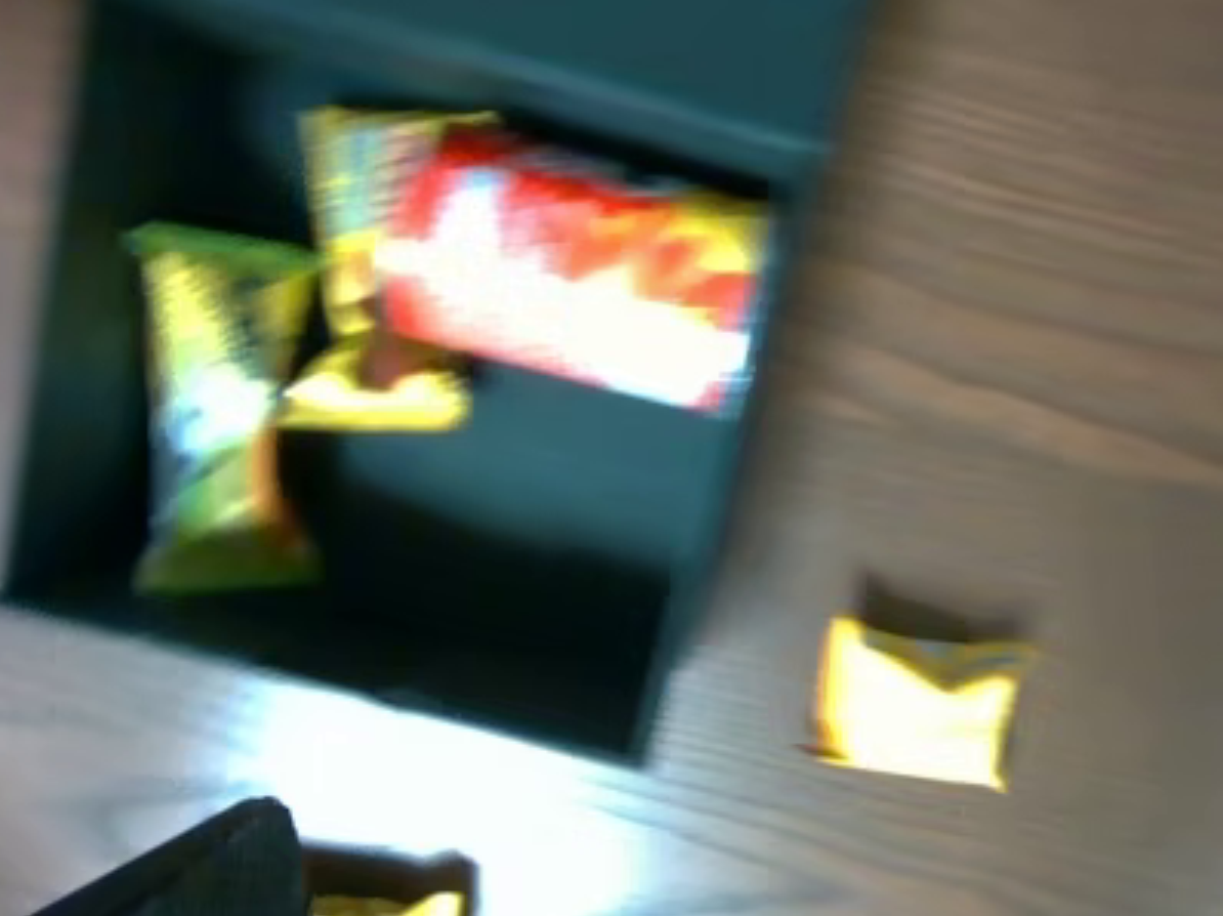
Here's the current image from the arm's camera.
the yellow Apollo cake packet located at 914,696_width	0.067 m.
lens-to-yellow Apollo cake packet located at 914,696 distance	0.340 m.
the yellow-green snack packet located at 225,281 to the yellow Apollo cake packet located at 914,696 dist	0.259 m.
viewer distance to the yellow-green snack packet located at 225,281	0.308 m.
